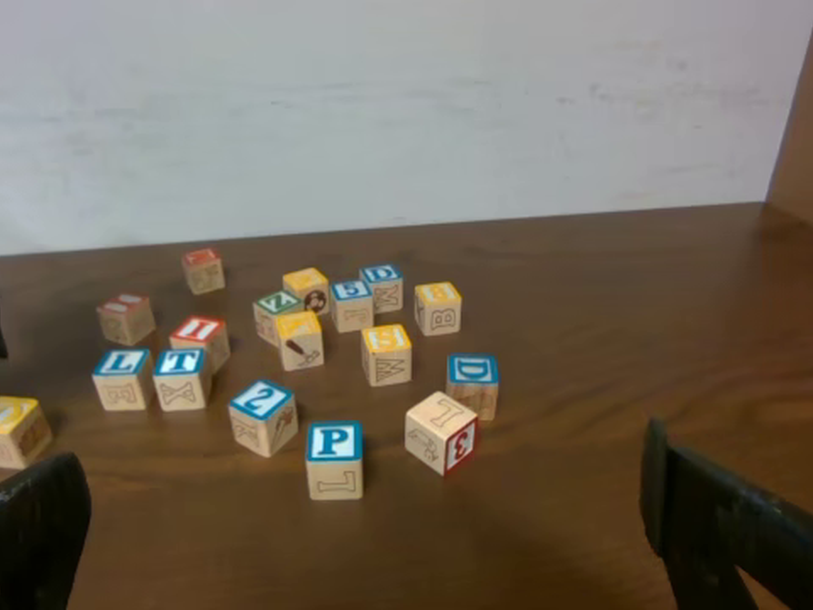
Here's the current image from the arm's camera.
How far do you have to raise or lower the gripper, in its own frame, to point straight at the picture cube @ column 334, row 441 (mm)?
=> In the tool frame, the vertical correction needed to align with the picture cube @ column 334, row 441 is 122 mm down.
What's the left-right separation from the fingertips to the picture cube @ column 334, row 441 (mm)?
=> Maybe 15 mm left.
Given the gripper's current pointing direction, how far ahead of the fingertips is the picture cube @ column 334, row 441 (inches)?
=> 6.7 in in the pointing direction.
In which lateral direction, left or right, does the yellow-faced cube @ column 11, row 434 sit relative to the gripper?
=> Confirmed: left.
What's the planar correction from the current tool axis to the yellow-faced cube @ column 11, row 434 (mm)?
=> Move the gripper 202 mm left and 128 mm down.
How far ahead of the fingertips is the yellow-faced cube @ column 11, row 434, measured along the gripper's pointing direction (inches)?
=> Looks like 7.1 in.
